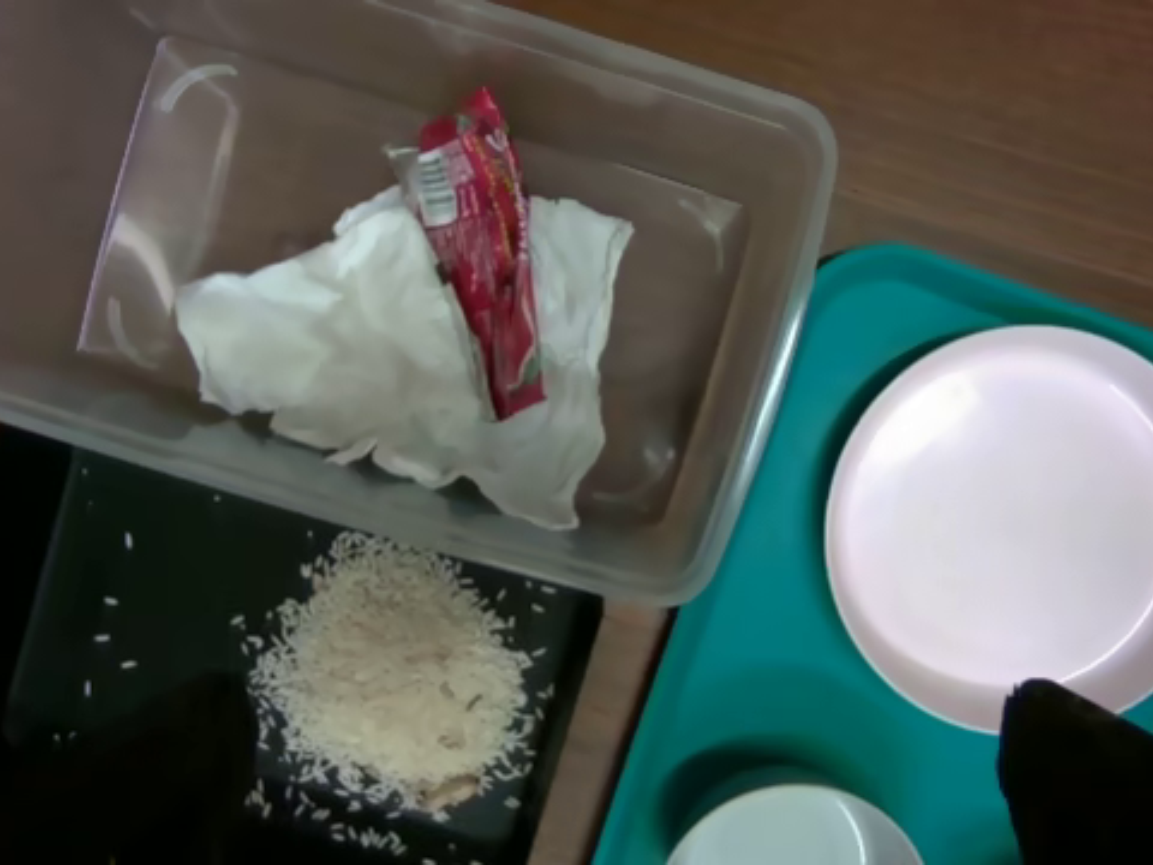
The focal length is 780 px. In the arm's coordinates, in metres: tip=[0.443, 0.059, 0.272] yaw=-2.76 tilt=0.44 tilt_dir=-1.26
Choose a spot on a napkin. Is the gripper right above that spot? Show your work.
Napkin: at (380, 361)
Going straight down, the gripper lands at: (612, 498)
Gap right in the picture ≈ -0.103 m
Gap up in the picture ≈ 0.062 m
Picture right, in the arm's axes = (cos(yaw), sin(yaw)) = (cos(-2.76), sin(-2.76)) = (-0.928, -0.372)
Picture up, in the arm's axes = (-sin(yaw), cos(yaw)) = (0.372, -0.928)
Move = gap right × picture right + gap up × picture up = -0.103 × (-0.928, -0.372) + 0.062 × (0.372, -0.928) = (0.119, -0.019) m
New position = tip + move = (0.443, 0.059) + (0.119, -0.019) = (0.562, 0.040) m
Length of the move = √(0.119² + (-0.019)²) = 0.121 m
Lined up (within 0.02 m)? 0.121 ≥ 0.02, so no
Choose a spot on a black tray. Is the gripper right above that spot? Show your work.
Black tray: at (6, 553)
Going straight down, the gripper lands at: (612, 498)
Gap right in the picture ≈ -0.276 m
Gap up in the picture ≈ -0.026 m
Picture right, in the arm's axes = (cos(yaw), sin(yaw)) = (cos(-2.76), sin(-2.76)) = (-0.928, -0.372)
Picture up, in the arm's axes = (-sin(yaw), cos(yaw)) = (0.372, -0.928)
Move = gap right × picture right + gap up × picture up = -0.276 × (-0.928, -0.372) + (-0.026) × (0.372, -0.928) = (0.246, 0.127) m
New position = tip + move = (0.443, 0.059) + (0.246, 0.127) = (0.689, 0.186) m
Length of the move = √(0.246² + 0.127²) = 0.277 m
Lined up (within 0.02 m)? 0.277 ≥ 0.02, so no
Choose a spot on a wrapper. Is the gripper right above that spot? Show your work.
Wrapper: at (481, 241)
Going straight down, the gripper lands at: (612, 498)
Gap right in the picture ≈ -0.058 m
Gap up in the picture ≈ 0.115 m
Picture right, in the arm's axes = (cos(yaw), sin(yaw)) = (cos(-2.76), sin(-2.76)) = (-0.928, -0.372)
Picture up, in the arm's axes = (-sin(yaw), cos(yaw)) = (0.372, -0.928)
Move = gap right × picture right + gap up × picture up = -0.058 × (-0.928, -0.372) + 0.115 × (0.372, -0.928) = (0.097, -0.085) m
New position = tip + move = (0.443, 0.059) + (0.097, -0.085) = (0.540, -0.026) m
Length of the move = √(0.097² + (-0.085)²) = 0.129 m
Lined up (within 0.02 m)? 0.129 ≥ 0.02, so no
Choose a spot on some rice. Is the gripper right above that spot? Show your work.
Rice: at (392, 673)
Going straight down, the gripper lands at: (612, 498)
Gap right in the picture ≈ -0.102 m
Gap up in the picture ≈ -0.083 m
Picture right, in the arm's axes = (cos(yaw), sin(yaw)) = (cos(-2.76), sin(-2.76)) = (-0.928, -0.372)
Picture up, in the arm's axes = (-sin(yaw), cos(yaw)) = (0.372, -0.928)
Move = gap right × picture right + gap up × picture up = -0.102 × (-0.928, -0.372) + (-0.083) × (0.372, -0.928) = (0.064, 0.115) m
New position = tip + move = (0.443, 0.059) + (0.064, 0.115) = (0.507, 0.174) m
Length of the move = √(0.064² + 0.115²) = 0.132 m
Lined up (within 0.02 m)? 0.132 ≥ 0.02, so no
